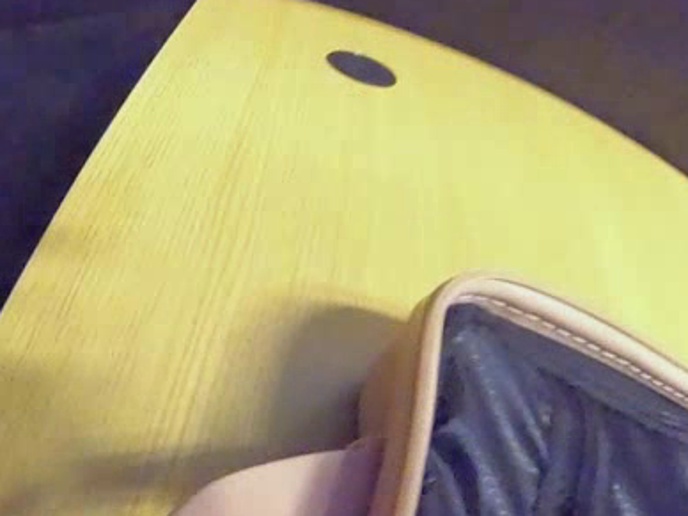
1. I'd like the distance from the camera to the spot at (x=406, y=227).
338 millimetres.
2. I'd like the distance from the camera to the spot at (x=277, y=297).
266 millimetres.
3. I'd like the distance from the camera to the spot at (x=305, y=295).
274 millimetres.
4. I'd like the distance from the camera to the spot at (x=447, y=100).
475 millimetres.
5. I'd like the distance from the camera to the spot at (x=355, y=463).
160 millimetres.
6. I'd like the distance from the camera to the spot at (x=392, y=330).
278 millimetres.
